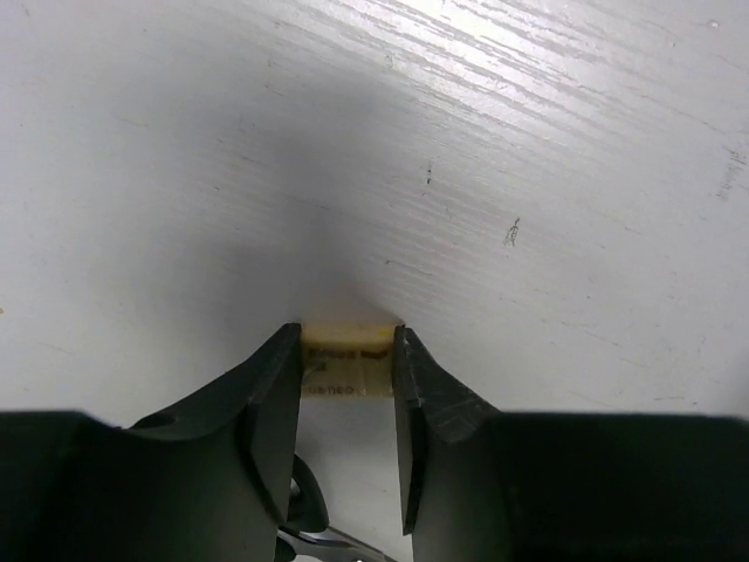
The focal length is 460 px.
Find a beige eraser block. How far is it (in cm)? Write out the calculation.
Location: (346, 356)
Edge pixels: (348, 323), (348, 396)
Size in pixels = 396 - 323 = 73 px
Physical size ≈ 2.3 cm
Distance from the camera = focal length × physical size / size in pixels = 460 × 2.3 / 73 = 14.5 cm
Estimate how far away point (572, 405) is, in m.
0.165
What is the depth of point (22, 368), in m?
0.155
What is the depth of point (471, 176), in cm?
13.2
